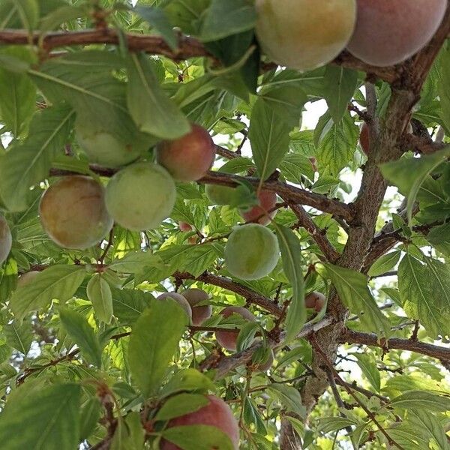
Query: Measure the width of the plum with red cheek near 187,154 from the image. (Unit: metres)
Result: About 0.03 metres
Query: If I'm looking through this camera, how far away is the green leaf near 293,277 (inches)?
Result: About 21 inches
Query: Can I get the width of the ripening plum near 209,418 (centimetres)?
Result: About 5 centimetres
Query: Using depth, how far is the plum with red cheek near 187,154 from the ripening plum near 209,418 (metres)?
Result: About 0.15 metres
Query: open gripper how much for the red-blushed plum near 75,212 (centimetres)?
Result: About 4 centimetres
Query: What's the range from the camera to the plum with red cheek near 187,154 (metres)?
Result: About 0.48 metres
